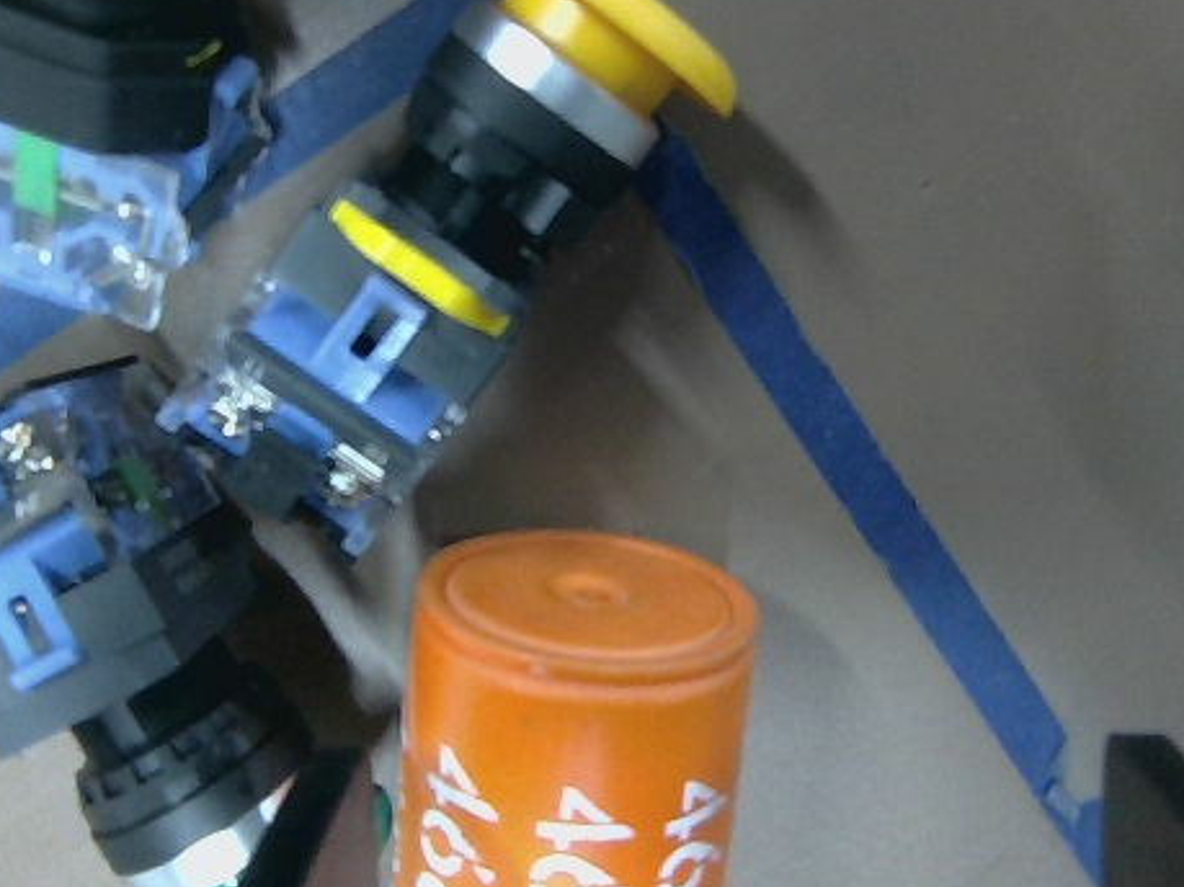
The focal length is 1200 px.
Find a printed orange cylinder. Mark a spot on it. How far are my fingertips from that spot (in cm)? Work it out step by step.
Where the fingertips would meet: at (729, 768), depth ≈ 16.0 cm
Printed orange cylinder: at (579, 749), depth ≈ 13.5 cm
Ahead = object depth − fingertip depth = 13.5 − 16.0 = -2.5 cm
Right of the fingertips ≈ -1.9 cm
Down from the fingertips ≈ -1.1 cm
Distance = √(ahead² + right² + down²) = √((-2.5)² + (-1.9)² + (-1.1)²) = 3.3 cm
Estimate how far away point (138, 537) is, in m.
0.148
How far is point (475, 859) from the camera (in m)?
0.140
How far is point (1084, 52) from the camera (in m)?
0.173
